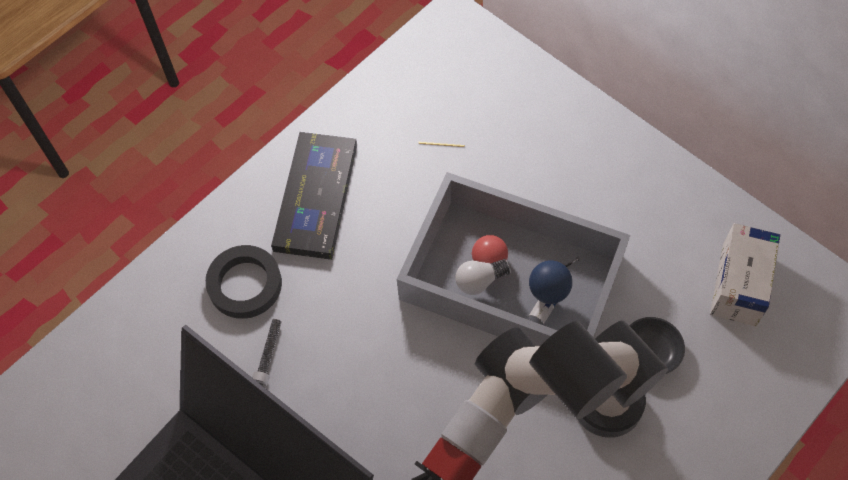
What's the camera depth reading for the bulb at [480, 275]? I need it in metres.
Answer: 1.58 meters
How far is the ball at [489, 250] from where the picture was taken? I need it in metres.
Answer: 1.62 meters
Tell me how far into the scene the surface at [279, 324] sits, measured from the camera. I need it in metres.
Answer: 1.62 meters
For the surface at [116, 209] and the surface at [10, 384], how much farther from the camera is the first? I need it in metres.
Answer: 1.10 meters
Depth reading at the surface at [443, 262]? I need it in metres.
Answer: 1.67 meters
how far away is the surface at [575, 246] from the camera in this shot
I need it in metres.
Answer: 1.68 meters
